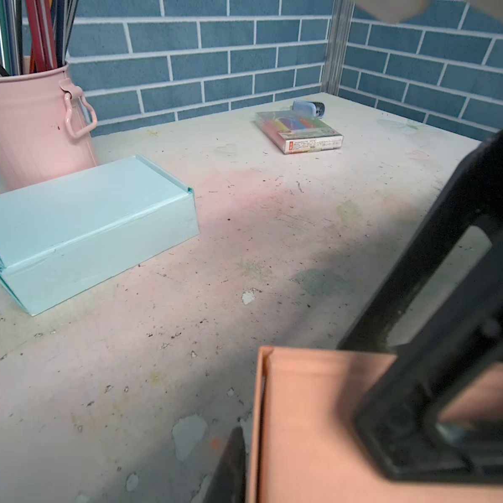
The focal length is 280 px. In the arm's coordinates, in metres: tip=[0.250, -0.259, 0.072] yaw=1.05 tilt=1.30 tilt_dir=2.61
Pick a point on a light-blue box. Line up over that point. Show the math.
Light-blue box: pixel (66, 231)
Spot straight below the gripper: (255, 438)
Error right in the image ≈ -0.140 m
Error up in the image ≈ 0.141 m
Image right, in the arm's axes = (cos(yaw), sin(yaw)) = (cos(1.05), sin(1.05)) = (0.498, 0.867)
Image up, in the arm's axes = (-sin(yaw), cos(yaw)) = (-0.867, 0.498)
Move = error right * image right + error up * image up = -0.140 * (0.498, 0.867) + 0.141 * (-0.867, 0.498) = (-0.192, -0.051) m
New position = tip + move = (0.250, -0.259) + (-0.192, -0.051) = (0.058, -0.310) m
Length of the move = sqrt((-0.192)^2 + (-0.051)^2) = 0.199 m
Already lined up (within 0.02 m)? 0.199 >= 0.02, so no
